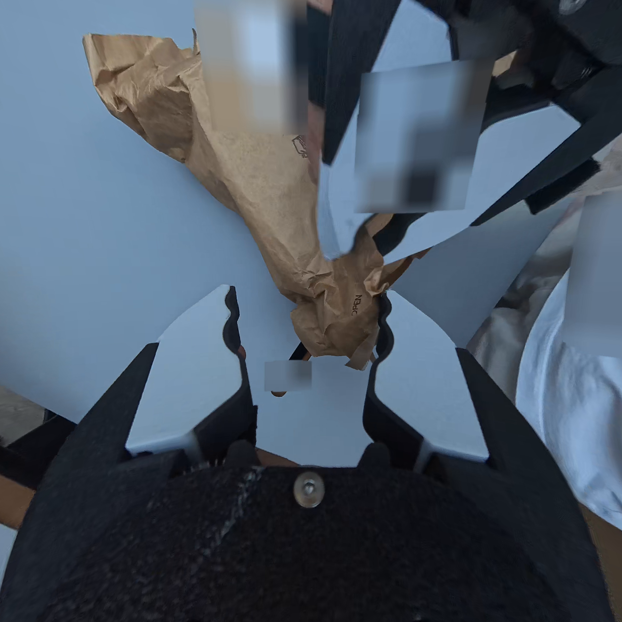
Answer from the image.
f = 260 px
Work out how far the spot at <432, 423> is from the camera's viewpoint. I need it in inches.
Approximately 2.6 in.
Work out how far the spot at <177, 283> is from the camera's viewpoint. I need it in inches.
Approximately 11.6 in.
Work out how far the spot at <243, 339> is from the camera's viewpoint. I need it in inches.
Approximately 12.2 in.
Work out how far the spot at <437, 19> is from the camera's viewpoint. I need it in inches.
Approximately 2.4 in.
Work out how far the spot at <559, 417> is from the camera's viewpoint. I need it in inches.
Approximately 8.9 in.
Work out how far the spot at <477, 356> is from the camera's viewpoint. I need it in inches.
Approximately 12.7 in.
